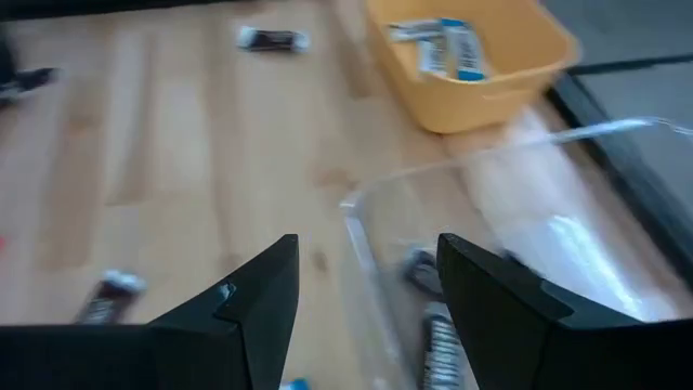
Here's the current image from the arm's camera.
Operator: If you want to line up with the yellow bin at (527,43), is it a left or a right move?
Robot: From what I can see, right.
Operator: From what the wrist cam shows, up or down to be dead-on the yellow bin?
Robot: Up, toward the yellow bin.
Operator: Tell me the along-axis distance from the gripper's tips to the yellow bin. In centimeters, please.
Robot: Something like 28.2 cm.
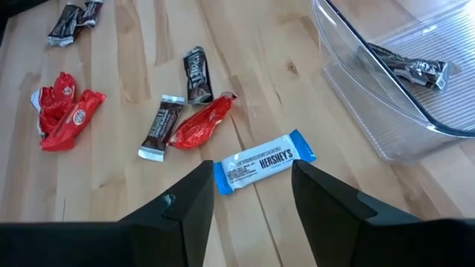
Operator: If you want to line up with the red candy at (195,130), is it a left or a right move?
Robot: From what I can see, left.
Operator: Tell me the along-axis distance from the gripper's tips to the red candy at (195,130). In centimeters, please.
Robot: Something like 13.8 cm.
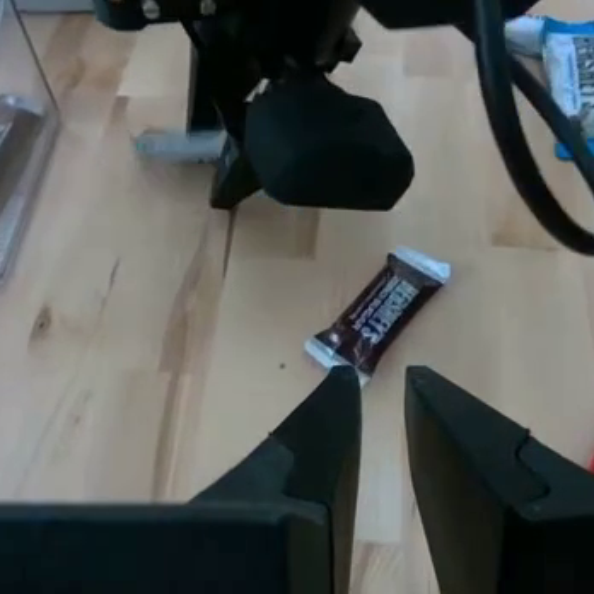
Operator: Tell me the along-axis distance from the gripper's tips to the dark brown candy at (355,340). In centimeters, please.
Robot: Something like 12.5 cm.
